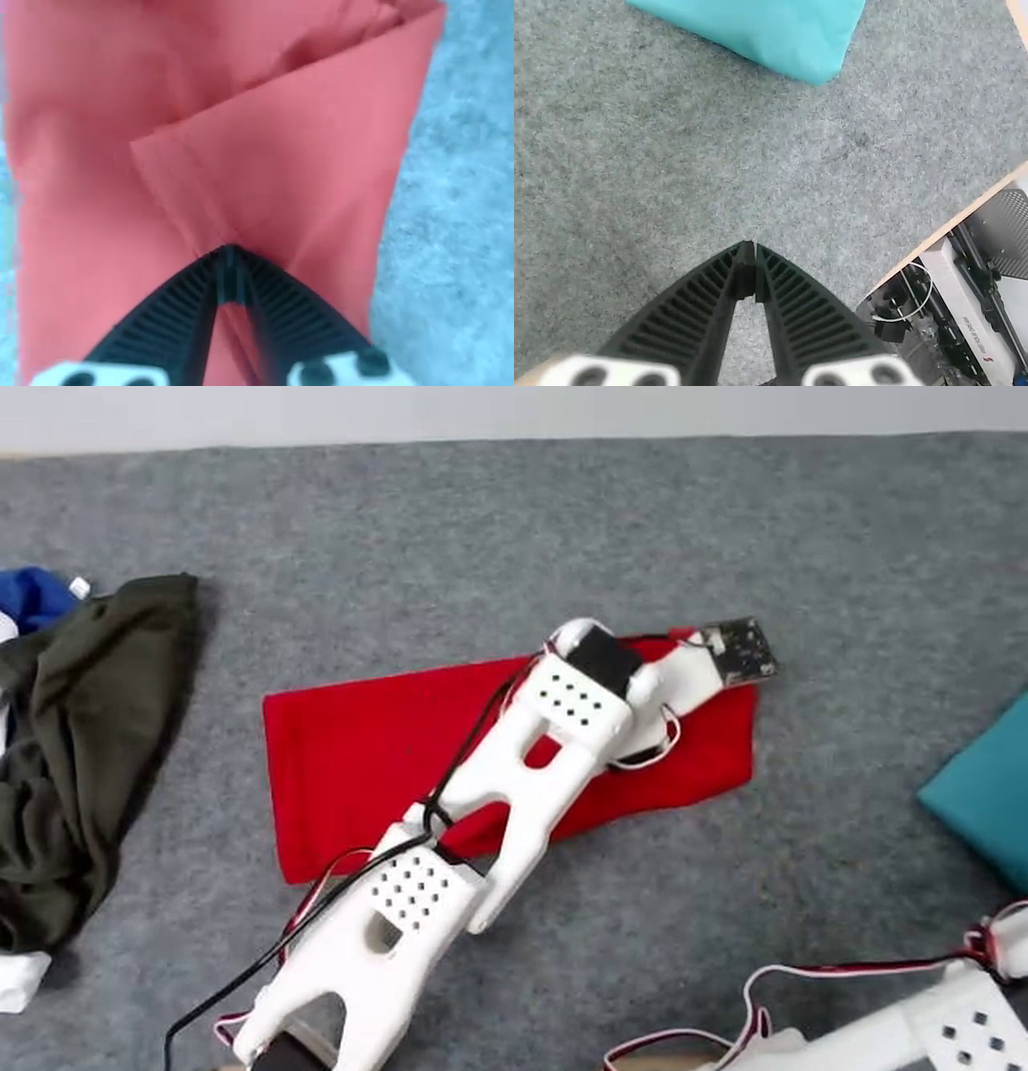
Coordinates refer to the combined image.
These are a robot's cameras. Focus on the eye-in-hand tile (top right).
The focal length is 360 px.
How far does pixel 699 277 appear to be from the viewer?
0.111 metres

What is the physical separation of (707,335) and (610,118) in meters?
0.192

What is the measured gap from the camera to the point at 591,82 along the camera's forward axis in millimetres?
233

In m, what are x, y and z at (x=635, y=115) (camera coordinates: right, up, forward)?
(-0.095, 0.052, 0.240)

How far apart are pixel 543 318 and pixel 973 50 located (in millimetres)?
389

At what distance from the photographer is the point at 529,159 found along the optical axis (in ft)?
0.731

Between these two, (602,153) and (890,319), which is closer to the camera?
(602,153)

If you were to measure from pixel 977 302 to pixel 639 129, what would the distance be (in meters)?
1.097

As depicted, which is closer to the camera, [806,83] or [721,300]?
[721,300]

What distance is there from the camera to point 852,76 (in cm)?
28.8

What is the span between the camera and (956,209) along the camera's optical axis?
1.041 feet

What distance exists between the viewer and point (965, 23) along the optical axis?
12.54 inches

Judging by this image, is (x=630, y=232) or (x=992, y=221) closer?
(x=630, y=232)

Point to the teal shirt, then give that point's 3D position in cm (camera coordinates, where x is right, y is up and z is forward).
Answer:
[756, 27], at (-1.5, 10.9, 23.9)

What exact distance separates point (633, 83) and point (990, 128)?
0.985 feet

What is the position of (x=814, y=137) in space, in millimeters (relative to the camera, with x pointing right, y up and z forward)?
(28, 43, 279)

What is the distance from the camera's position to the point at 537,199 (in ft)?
0.736

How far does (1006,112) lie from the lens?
0.332 m
